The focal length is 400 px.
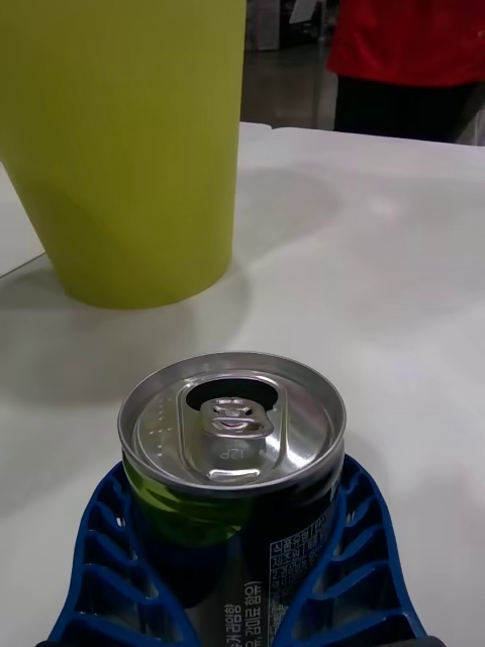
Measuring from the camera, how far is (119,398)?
0.24 metres

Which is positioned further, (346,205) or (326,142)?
(326,142)

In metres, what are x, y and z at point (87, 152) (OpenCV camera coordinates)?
(-0.087, -0.099, 0.224)

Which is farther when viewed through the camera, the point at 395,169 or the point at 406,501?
the point at 395,169

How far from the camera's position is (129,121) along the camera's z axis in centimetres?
21.7

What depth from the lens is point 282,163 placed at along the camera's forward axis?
56.2 cm

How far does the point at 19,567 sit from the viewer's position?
0.547 feet

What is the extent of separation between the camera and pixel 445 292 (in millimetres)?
311

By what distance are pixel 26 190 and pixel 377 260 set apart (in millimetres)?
278

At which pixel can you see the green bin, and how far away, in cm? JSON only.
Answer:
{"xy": [132, 143], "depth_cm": 22.5}

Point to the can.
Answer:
(232, 445)

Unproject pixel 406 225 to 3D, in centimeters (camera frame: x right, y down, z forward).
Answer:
(16.8, -10.1, 40.1)

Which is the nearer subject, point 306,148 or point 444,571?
point 444,571

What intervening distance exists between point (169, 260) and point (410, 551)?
224mm

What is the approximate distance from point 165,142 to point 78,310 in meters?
0.15

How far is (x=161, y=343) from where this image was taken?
274 millimetres

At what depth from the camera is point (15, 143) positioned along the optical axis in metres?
0.23

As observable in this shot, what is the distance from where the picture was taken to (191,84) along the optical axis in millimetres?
221

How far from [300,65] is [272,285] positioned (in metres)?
4.76
